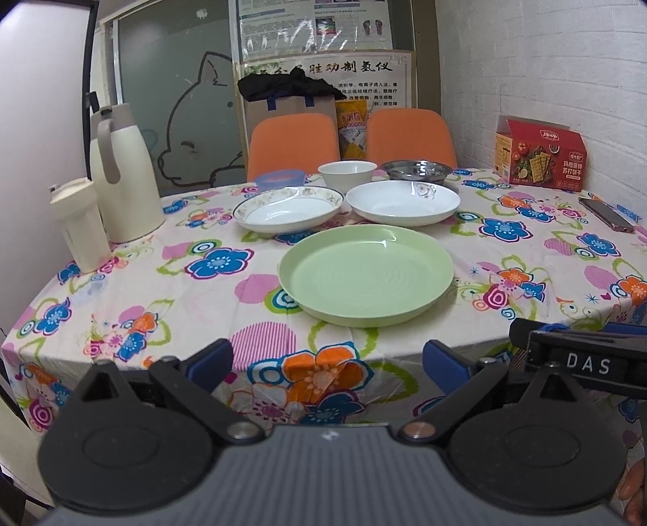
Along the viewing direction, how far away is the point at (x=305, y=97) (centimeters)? About 126.2 centimeters.
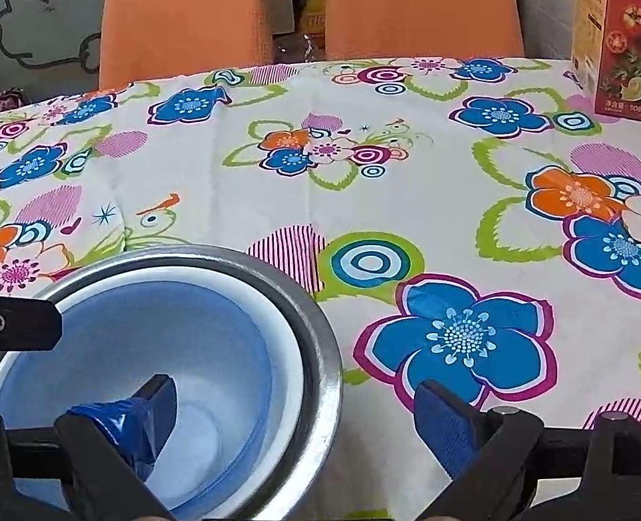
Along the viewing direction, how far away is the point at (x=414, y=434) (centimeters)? About 18.3 centimeters.
